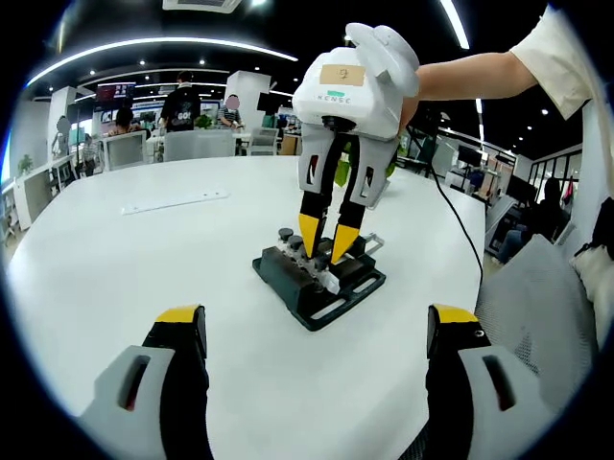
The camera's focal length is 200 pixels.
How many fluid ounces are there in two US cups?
Two US cups contain 16 US fluid ounces.
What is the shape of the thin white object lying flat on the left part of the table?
It is a long, narrow, straight strip.
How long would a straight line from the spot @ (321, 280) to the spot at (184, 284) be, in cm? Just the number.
17.5
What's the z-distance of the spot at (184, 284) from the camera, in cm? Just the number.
21.1
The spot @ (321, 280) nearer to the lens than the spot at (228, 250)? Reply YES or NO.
YES
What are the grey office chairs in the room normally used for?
Sitting on
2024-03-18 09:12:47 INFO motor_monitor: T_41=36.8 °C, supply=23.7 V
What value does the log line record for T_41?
36.8 °C
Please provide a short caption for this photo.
Hand-held gripper working on a black fixture in an office
